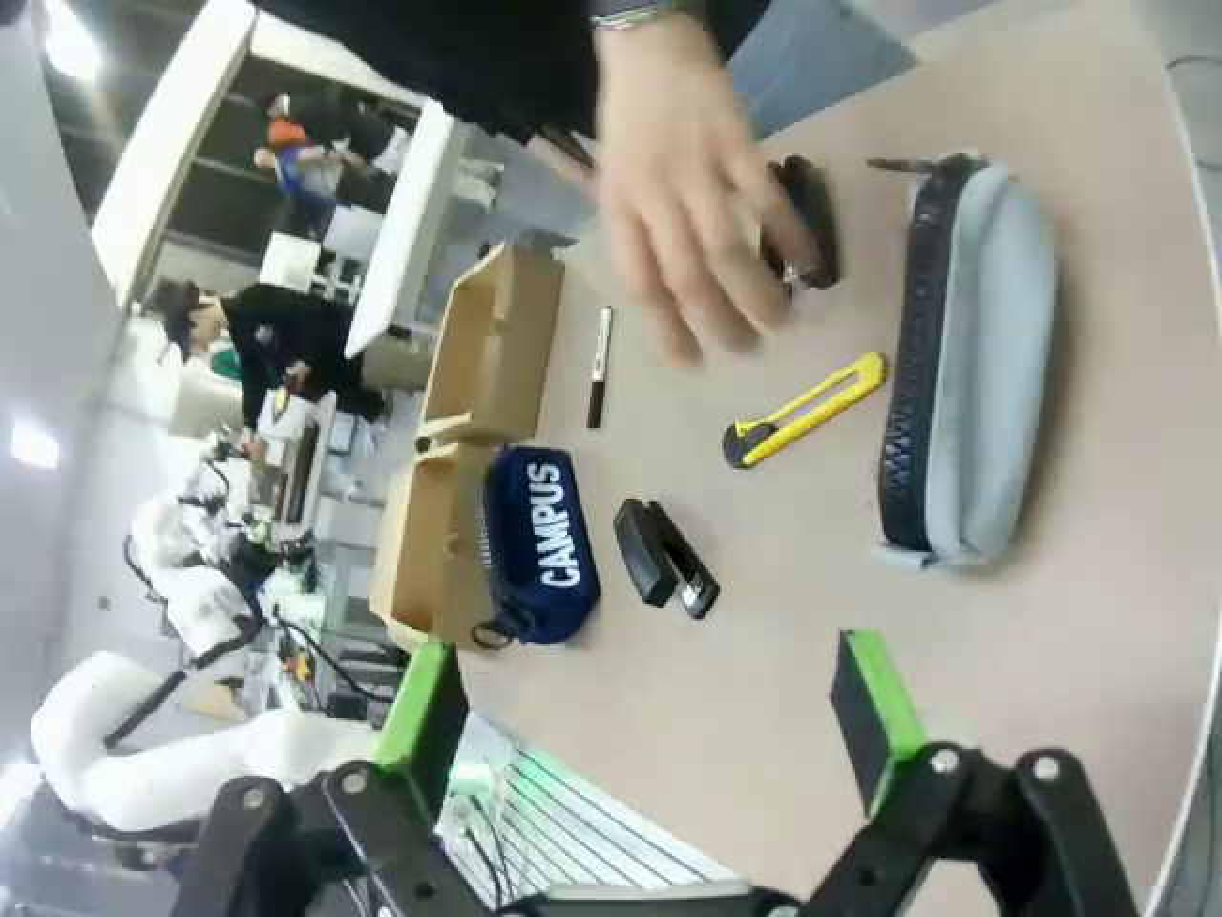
Prompt: Planning a pinch grasp: is the navy pouch at column 537, row 554 narrower than the 200 millimeters finger gap? Write 1 for yes and 0 for no.
Response: 1

Prompt: how far away is the grey zip pouch at column 982, row 262 from the camera in this shot
Response: 290 millimeters

Prompt: Find which of the navy pouch at column 537, row 554 and the black stapler at column 659, row 558 lies farther from the camera.
Response: the navy pouch

Prompt: What's the 3D distance the navy pouch at column 537, row 554 to the grey zip pouch at column 982, row 262?
Response: 482 millimeters

Prompt: Estimate the true distance between the dark zip at column 930, row 234 and the black stapler at column 659, row 558.
Response: 304 millimeters

